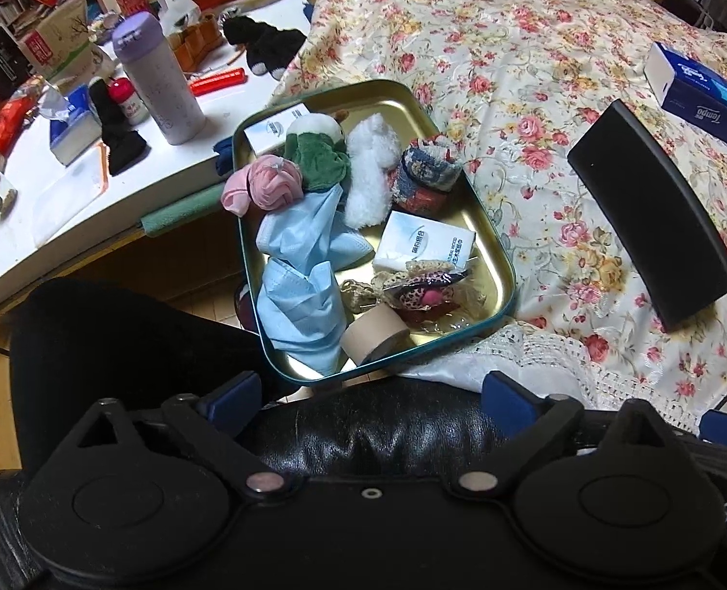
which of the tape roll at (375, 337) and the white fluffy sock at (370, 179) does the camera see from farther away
white fluffy sock
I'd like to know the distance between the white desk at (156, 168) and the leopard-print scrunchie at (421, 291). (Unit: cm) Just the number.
38.1
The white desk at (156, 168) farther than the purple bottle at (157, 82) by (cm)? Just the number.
8.4
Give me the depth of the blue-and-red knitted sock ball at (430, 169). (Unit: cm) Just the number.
27.2
